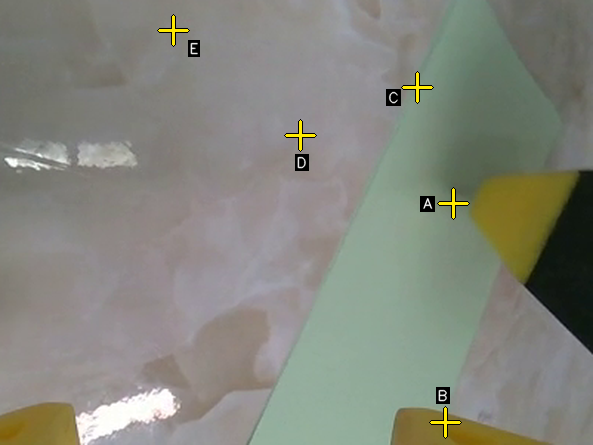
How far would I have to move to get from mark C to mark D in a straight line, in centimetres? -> approximately 5.4 centimeters
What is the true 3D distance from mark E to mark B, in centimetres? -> approximately 9.5 centimeters
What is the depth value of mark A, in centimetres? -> approximately 21.9 centimeters
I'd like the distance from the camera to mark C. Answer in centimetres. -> approximately 19.3 centimeters
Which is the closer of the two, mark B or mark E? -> mark B
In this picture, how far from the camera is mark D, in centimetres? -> approximately 15.9 centimeters
